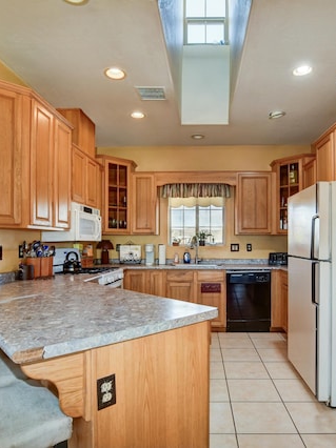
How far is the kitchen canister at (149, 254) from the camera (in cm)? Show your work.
Edge pixels: (149, 243), (149, 265)
Actual size ≈ 33.8 cm
Size in the image = 265 − 243 = 22 px
Focal length ≈ 300 px
Distance from the camera = focal length × actual size ÷ size in the image = 300 × 33.8 ÷ 22 = 460.9 cm
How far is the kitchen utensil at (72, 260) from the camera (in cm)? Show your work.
Edge pixels: (72, 250), (72, 272)
Actual size ≈ 25.6 cm
Size in the image = 272 − 250 = 22 px
Distance from the camera = focal length × actual size ÷ size in the image = 300 × 25.6 ÷ 22 = 349.1 cm
